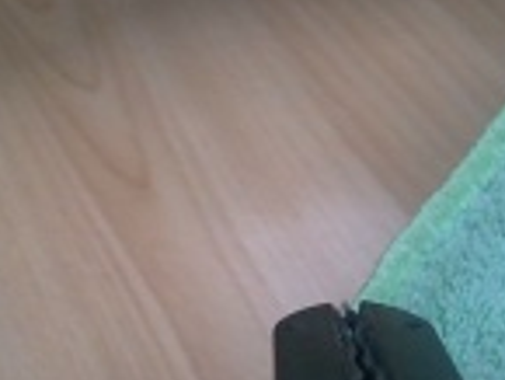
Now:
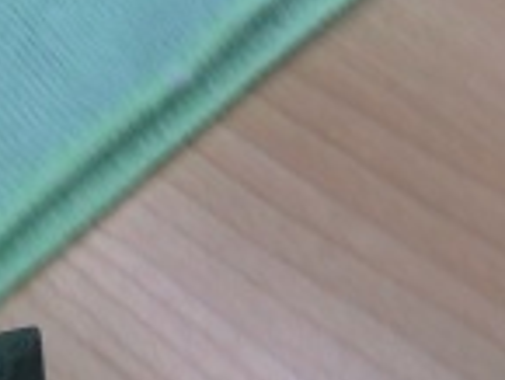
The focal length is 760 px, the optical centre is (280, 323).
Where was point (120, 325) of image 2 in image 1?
out of view
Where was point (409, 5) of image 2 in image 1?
out of view
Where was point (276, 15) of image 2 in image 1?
out of view
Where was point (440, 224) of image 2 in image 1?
out of view
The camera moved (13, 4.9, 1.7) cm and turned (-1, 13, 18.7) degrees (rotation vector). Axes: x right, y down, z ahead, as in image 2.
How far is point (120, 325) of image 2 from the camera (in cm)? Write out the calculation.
Same point in image 1: out of view, so can't triangulate
Estimated depth ~ 13.8 cm
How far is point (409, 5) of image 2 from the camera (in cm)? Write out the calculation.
Same point in image 1: out of view, so can't triangulate
Estimated depth ~ 17.7 cm
